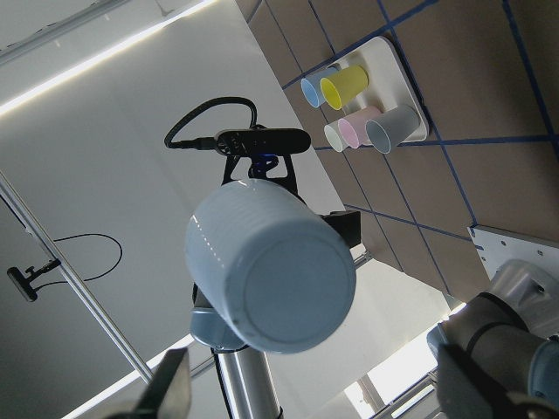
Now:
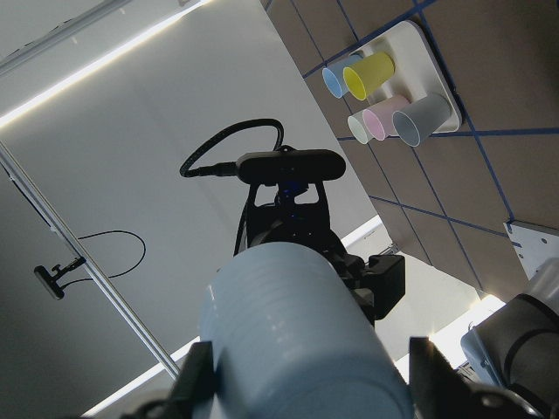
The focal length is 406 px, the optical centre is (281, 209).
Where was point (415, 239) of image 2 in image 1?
[387, 246]
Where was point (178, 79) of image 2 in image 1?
[159, 87]
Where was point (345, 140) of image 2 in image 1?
[322, 150]
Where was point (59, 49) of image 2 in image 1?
[42, 51]
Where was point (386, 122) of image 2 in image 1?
[360, 131]
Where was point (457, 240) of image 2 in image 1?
[426, 246]
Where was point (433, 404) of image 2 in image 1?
on the gripper
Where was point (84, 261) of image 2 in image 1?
[59, 263]
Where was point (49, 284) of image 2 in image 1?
[22, 285]
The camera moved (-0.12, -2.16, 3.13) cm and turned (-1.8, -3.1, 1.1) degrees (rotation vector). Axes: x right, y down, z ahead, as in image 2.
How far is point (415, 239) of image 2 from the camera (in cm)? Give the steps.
In image 1: (387, 246)
Lens distortion: small
With the camera's turn undone = (387, 246) rotated by (1.8, 3.1, -1.1) degrees = (411, 231)
Parallax in y = 231 − 239 = -8 px, too small to triangulate
Depth by eye ≈ 130.3 cm
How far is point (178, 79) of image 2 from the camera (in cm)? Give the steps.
In image 1: (159, 87)
Lens distortion: small
With the camera's turn undone = (159, 87) rotated by (1.8, 3.1, -1.1) degrees = (179, 77)
Parallax in y = 77 − 79 = -2 px, too small to triangulate
Depth by eye ≈ 221.5 cm
